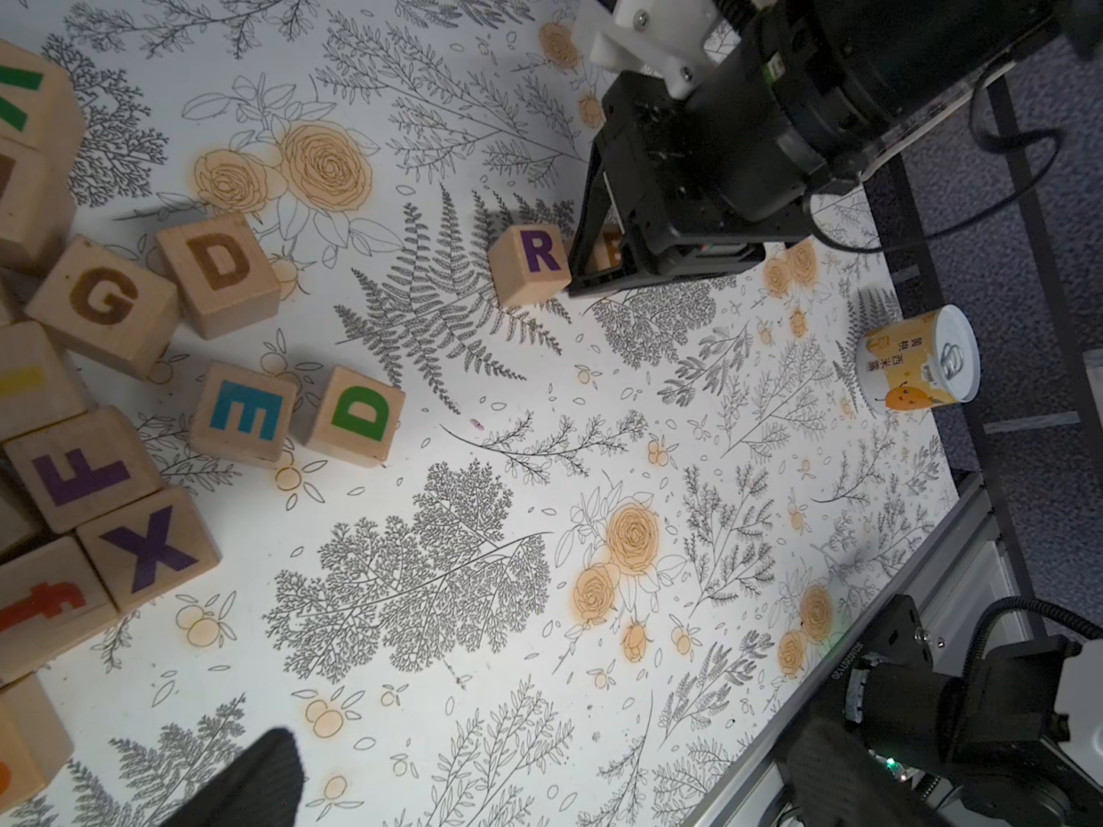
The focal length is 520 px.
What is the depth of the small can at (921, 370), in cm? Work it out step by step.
Real size ≈ 7.1 cm
Edges: (904, 320), (934, 407)
Apparent size = √((934 - 904)² + (407 - 320)²) = 92 px
Distance = focal length × real size / apparent size = 520 × 7.1 / 92 = 40.1 cm
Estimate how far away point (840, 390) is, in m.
0.434
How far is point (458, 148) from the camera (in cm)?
27.5
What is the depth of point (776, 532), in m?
0.372
